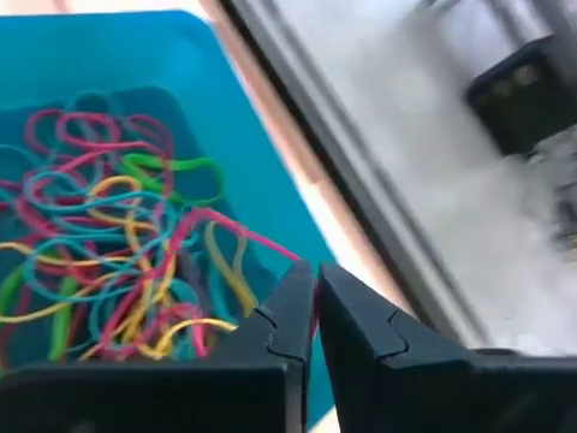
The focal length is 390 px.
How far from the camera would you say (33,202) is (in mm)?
212

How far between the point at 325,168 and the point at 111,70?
0.622 ft

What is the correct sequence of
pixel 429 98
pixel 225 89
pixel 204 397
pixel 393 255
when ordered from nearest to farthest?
1. pixel 204 397
2. pixel 225 89
3. pixel 393 255
4. pixel 429 98

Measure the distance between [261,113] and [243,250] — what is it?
129 mm

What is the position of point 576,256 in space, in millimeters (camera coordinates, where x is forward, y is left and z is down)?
(2395, -1762, 246)

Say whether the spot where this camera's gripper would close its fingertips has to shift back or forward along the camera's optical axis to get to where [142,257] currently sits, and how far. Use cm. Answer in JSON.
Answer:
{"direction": "forward", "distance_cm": 10.2}

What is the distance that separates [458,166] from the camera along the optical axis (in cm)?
207.3

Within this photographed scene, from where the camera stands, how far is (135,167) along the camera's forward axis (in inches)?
9.98

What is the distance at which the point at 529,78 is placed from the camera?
6.842 feet

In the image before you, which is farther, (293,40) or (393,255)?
(293,40)

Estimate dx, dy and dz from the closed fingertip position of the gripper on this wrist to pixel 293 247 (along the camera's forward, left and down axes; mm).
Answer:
(160, 6, 3)

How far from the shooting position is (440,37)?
2482mm

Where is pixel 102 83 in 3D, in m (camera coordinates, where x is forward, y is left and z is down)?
(0.262, 0.126, -0.090)

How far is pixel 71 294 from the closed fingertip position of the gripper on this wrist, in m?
0.149

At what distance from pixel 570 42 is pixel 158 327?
2.568 meters

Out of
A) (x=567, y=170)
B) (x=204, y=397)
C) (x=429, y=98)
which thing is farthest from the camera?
(x=567, y=170)

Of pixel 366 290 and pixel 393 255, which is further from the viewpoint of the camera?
pixel 393 255

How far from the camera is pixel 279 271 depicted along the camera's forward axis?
287mm

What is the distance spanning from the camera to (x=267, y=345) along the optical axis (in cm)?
6.2

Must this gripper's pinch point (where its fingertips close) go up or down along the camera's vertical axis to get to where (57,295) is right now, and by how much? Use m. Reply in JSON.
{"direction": "down", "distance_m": 0.021}

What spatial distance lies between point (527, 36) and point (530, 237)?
4.110 ft

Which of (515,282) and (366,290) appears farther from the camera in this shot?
(515,282)

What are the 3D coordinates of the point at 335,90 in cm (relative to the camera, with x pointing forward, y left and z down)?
(176.4, -21.3, -56.6)

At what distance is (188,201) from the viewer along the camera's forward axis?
0.275 m

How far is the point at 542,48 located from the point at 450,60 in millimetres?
533

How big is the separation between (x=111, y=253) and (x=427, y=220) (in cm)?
172.5

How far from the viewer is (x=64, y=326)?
0.633ft
